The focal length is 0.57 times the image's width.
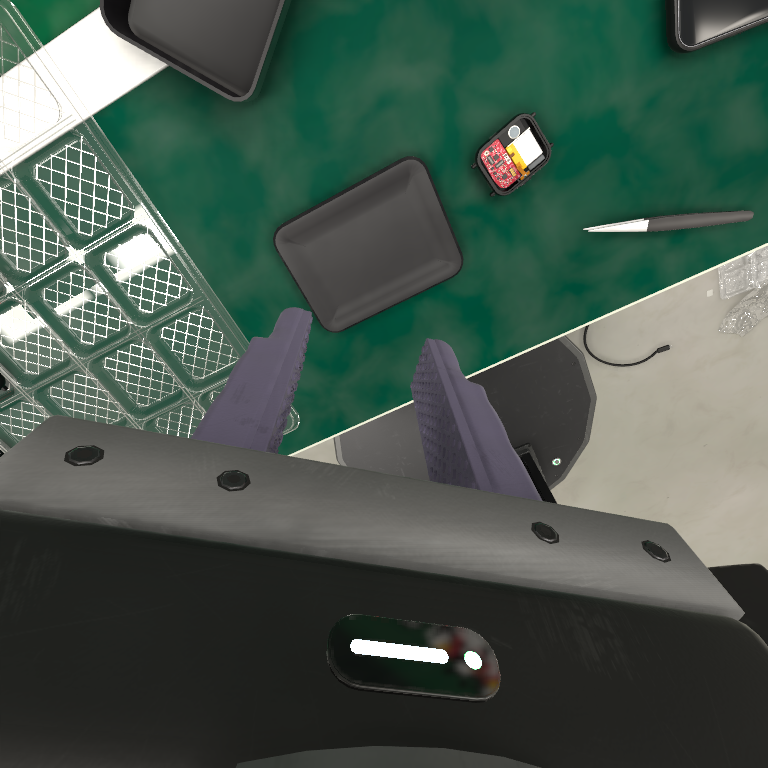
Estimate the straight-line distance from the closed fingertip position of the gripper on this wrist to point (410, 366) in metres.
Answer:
0.189

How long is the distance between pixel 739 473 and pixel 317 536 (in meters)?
1.784

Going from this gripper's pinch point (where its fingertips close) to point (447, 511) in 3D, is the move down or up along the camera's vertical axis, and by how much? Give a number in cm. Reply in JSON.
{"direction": "down", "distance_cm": 3.4}

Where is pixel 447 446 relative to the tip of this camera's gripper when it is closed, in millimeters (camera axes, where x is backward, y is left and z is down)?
(58, -26, 31)

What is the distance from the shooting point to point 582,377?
0.952m

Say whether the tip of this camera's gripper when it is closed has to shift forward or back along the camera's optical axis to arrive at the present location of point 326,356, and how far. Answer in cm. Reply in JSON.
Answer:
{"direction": "forward", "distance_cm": 17.9}

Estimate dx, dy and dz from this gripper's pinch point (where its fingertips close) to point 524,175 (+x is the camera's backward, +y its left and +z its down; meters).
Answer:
(-0.110, -0.101, -0.123)

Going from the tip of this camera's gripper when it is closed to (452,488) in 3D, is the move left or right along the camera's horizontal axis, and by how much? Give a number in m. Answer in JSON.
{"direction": "right", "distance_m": 0.020}

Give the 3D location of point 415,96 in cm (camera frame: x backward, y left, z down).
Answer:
(-28.4, -2.0, -18.2)

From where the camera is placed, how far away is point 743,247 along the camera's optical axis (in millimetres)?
336

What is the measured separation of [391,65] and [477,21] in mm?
56

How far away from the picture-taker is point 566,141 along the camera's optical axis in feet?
0.982

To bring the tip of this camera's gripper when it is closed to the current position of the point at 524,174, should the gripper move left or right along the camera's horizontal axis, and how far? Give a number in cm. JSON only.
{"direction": "right", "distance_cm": 10.0}

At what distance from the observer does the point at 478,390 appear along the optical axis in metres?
0.147

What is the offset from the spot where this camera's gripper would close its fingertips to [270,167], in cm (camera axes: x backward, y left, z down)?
(-11.5, 6.7, -13.1)

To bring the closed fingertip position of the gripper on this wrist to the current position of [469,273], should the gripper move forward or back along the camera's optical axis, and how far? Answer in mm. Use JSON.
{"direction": "forward", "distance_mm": 153}

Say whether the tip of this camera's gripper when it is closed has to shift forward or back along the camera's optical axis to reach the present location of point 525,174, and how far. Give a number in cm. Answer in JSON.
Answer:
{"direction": "forward", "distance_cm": 11.0}

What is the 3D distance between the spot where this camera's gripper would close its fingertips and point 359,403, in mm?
203
